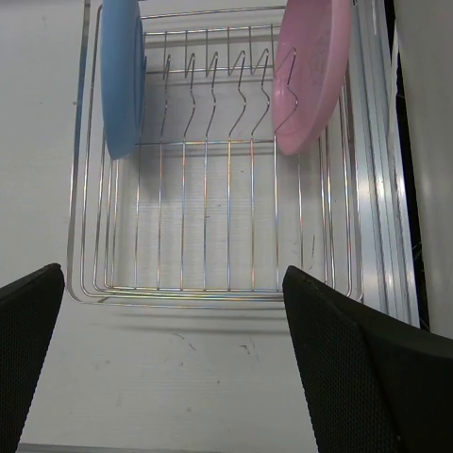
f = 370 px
(1) Left or right: which direction should I push the blue plate @ (123, 76) to close its gap with the photo's centre line?
Solution: right
(2) Which vertical rule-of-thirds line is the pink plate @ (310, 71) nearer to: right or left?
Solution: right
(3) Should a centred tool travel away from or towards the right side of the frame to grab the pink plate @ (310, 71)?
Solution: towards
